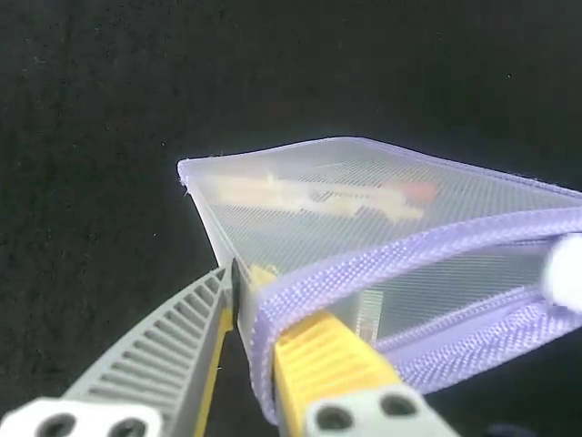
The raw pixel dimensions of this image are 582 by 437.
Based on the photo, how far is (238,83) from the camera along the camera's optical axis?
294mm

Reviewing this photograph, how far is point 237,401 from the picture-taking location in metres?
0.29

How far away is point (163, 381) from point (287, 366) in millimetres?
26

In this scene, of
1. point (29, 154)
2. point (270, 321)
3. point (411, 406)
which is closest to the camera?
point (411, 406)

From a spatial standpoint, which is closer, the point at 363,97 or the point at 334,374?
the point at 334,374

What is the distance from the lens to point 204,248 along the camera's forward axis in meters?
0.29

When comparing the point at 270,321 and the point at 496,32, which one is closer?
the point at 270,321

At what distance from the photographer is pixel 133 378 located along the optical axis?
0.274 ft

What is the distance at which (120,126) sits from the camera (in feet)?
0.92

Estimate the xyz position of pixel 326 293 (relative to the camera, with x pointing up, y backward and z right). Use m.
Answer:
(-0.020, -0.104, 0.011)

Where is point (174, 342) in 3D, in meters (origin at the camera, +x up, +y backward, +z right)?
(-0.030, -0.095, -0.025)

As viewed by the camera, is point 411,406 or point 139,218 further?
point 139,218

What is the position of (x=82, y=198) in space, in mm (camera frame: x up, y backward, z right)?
(10, -277, -133)

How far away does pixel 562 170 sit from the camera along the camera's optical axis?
1.088 ft

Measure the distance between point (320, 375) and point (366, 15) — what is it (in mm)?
291

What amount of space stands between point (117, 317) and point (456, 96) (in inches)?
11.58

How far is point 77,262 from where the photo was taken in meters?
0.28

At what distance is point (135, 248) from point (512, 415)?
0.31 metres

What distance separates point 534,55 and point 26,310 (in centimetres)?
41.6

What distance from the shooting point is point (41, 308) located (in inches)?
10.72

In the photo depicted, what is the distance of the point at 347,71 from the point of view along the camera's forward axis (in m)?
0.31

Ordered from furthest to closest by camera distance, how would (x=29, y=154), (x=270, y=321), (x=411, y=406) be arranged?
(x=29, y=154), (x=270, y=321), (x=411, y=406)

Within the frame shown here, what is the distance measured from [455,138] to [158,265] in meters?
0.24
